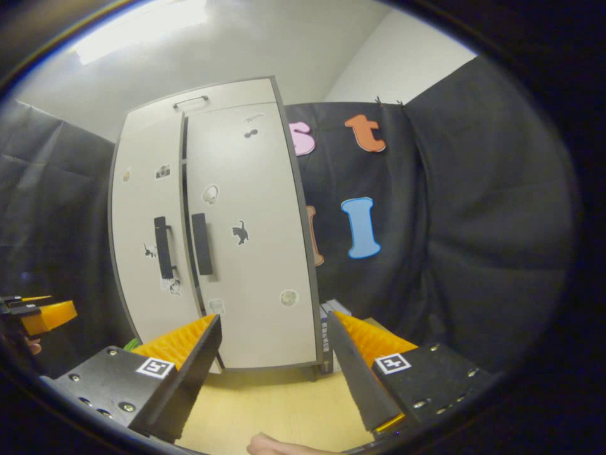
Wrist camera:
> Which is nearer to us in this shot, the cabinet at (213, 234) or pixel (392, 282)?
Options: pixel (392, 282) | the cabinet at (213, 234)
the cabinet at (213, 234)
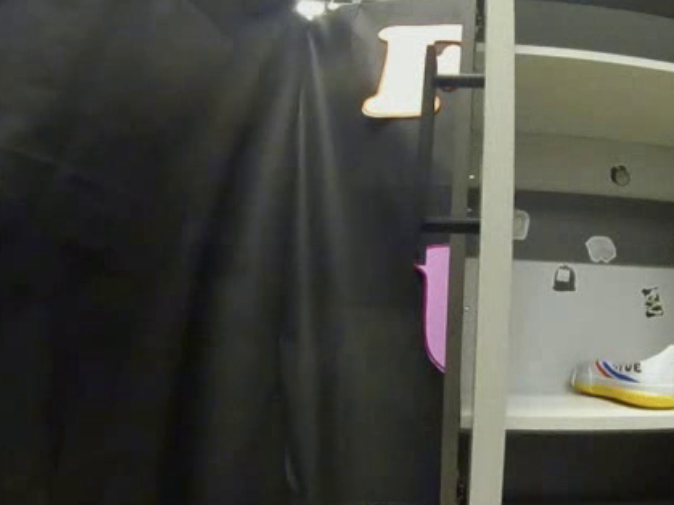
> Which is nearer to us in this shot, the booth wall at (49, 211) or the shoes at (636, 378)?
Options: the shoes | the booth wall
the shoes
